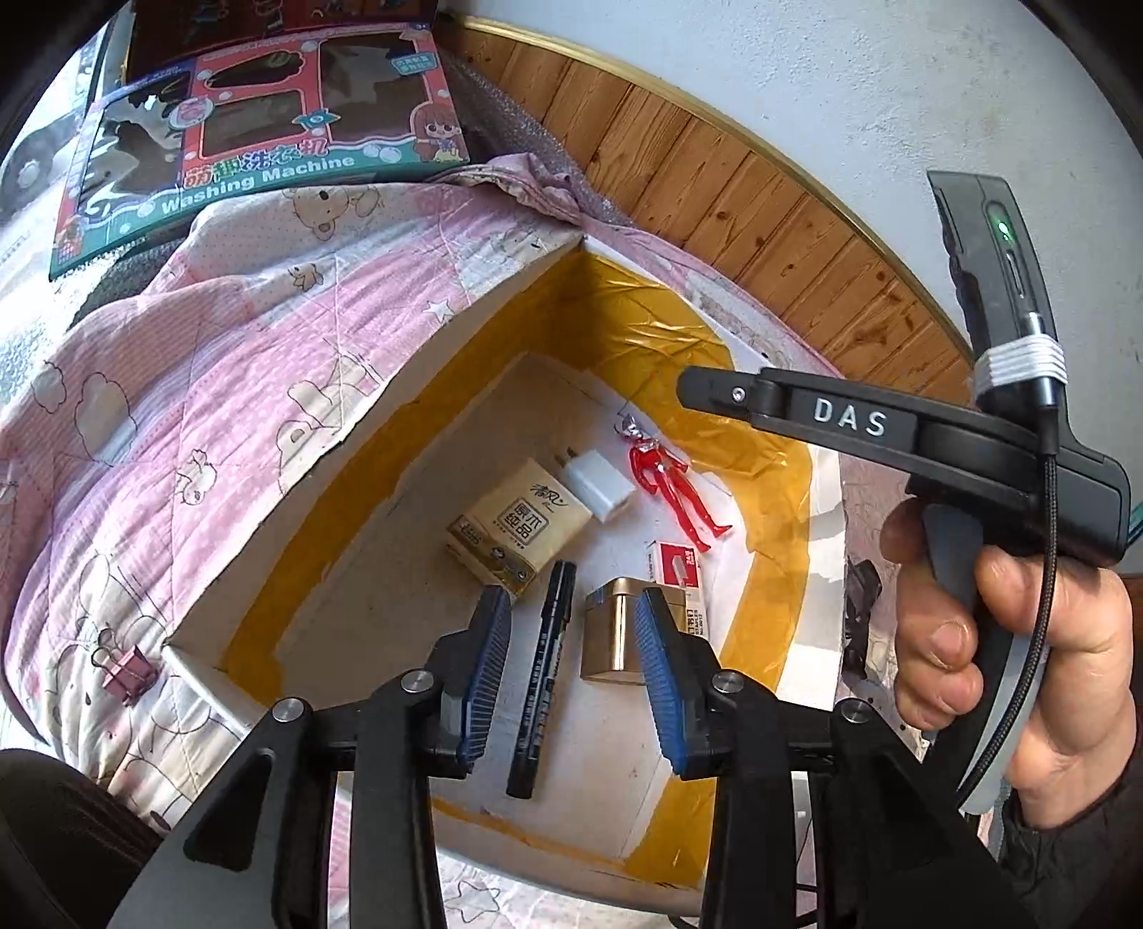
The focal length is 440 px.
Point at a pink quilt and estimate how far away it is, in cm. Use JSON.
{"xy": [236, 343], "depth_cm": 24.3}
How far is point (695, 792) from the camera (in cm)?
18.5
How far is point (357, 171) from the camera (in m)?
0.316
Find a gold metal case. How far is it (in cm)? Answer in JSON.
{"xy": [607, 637], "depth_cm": 22.2}
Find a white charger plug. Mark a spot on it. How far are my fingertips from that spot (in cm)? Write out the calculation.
Where the fingertips would meet: at (570, 598), depth: about 13.1 cm
White charger plug: at (597, 482), depth: about 29.0 cm
Ahead = object depth - fingertip depth = 29.0 - 13.1 = 15.9 cm
Right of the fingertips: about 1.7 cm
Down from the fingertips: about -3.6 cm
Distance = sqrt(ahead^2 + right^2 + down^2) = sqrt(15.9^2 + 1.7^2 + (-3.6)^2) = 16.4 cm
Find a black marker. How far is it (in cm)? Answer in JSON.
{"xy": [543, 672], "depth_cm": 22.8}
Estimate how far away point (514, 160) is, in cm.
43.4
